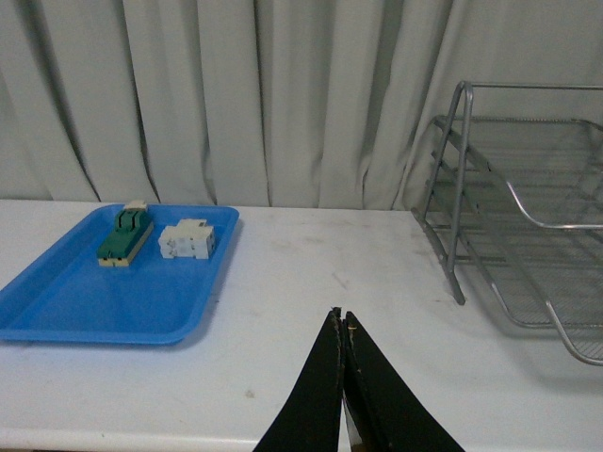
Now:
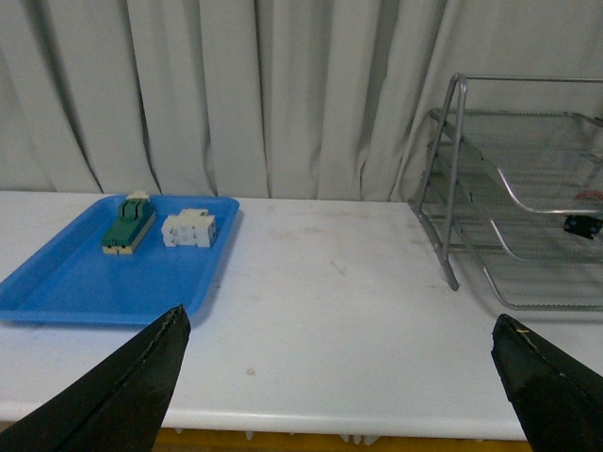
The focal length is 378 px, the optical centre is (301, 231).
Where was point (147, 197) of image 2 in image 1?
[144, 206]
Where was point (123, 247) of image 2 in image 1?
[120, 259]
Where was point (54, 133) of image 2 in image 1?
[50, 141]
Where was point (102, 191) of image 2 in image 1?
[99, 200]
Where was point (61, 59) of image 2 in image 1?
[57, 66]
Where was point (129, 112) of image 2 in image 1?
[126, 120]
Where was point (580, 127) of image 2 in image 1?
[589, 135]
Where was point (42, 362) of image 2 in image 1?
[32, 383]
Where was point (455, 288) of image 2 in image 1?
[461, 303]
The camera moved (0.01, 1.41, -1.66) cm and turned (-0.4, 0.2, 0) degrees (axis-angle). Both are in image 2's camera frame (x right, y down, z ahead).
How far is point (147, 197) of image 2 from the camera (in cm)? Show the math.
In image 1: (144, 206)
Lens distortion: small
Without the rotation = (144, 206) rotated by (0.4, -0.2, 0) degrees = (142, 203)
Parallax in y = 203 - 197 = 6 px, too small to triangulate
Estimated depth ≈ 66.9 cm
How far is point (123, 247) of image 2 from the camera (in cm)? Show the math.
In image 1: (120, 259)
Lens distortion: small
Without the rotation = (120, 259) rotated by (0.4, -0.2, 0) degrees = (118, 256)
Parallax in y = 256 - 247 = 9 px, too small to triangulate
Estimated depth ≈ 58.5 cm
